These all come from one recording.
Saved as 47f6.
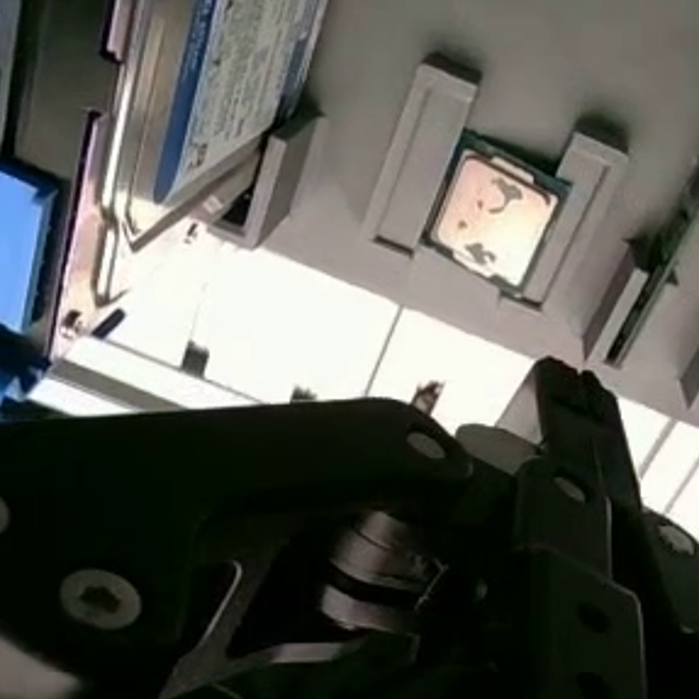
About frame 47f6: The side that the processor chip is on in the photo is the right.
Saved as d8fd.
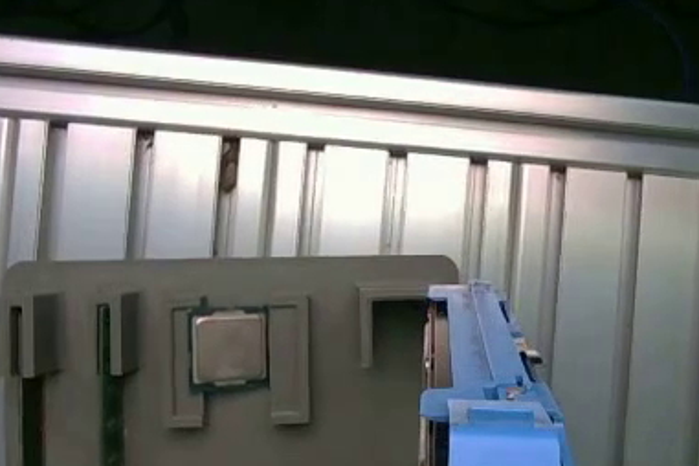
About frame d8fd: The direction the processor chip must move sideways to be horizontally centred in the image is right.
